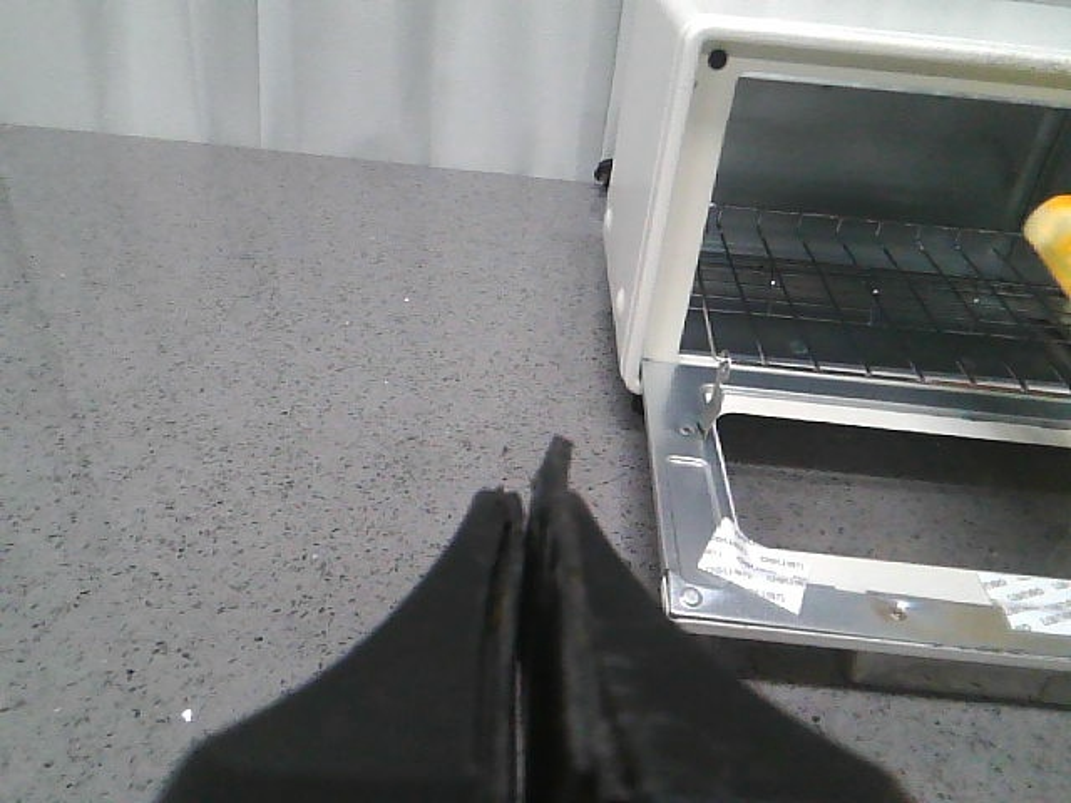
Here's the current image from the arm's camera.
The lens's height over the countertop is 25 cm.
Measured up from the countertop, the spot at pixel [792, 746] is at 20 cm.
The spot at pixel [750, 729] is 19 cm above the countertop.
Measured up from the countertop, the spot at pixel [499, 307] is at 0 cm.
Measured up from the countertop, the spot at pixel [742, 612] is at 3 cm.
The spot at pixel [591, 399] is 0 cm above the countertop.
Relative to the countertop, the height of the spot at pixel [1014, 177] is 8 cm.
